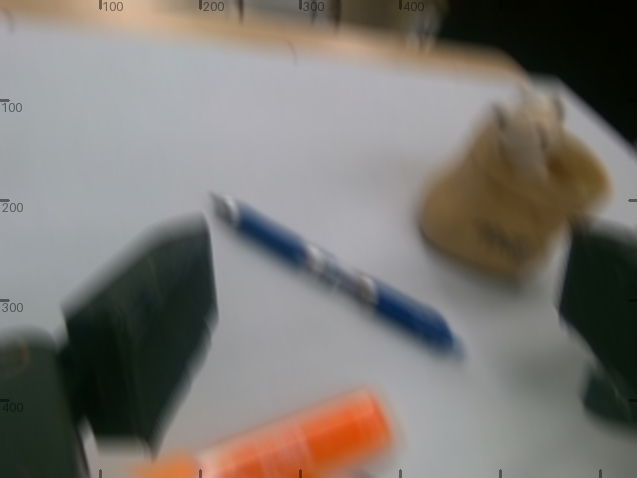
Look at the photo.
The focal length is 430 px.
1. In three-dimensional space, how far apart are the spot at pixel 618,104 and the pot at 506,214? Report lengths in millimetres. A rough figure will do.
1085 mm.
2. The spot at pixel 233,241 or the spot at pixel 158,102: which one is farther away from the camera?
The spot at pixel 158,102.
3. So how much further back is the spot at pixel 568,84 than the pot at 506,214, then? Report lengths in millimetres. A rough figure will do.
909 mm.
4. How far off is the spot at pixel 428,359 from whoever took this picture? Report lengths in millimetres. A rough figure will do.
212 mm.
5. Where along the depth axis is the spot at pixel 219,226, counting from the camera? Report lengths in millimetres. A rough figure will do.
228 mm.
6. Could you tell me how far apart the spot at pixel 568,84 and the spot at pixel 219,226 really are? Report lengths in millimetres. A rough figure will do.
1238 mm.
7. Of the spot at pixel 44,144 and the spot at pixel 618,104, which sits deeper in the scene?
The spot at pixel 618,104.
